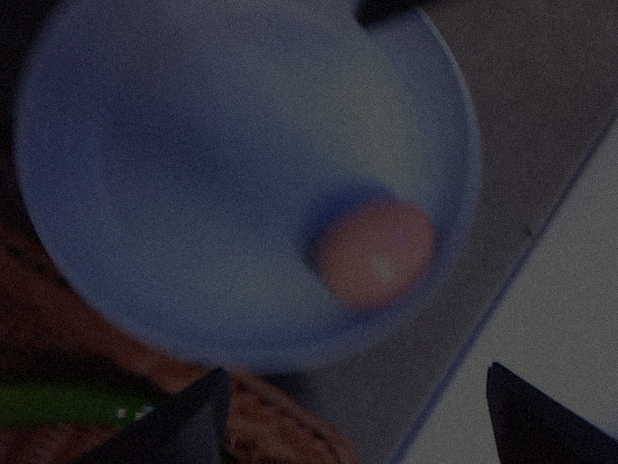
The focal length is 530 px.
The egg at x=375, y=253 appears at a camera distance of 0.222 m.
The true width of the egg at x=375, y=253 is 0.056 m.
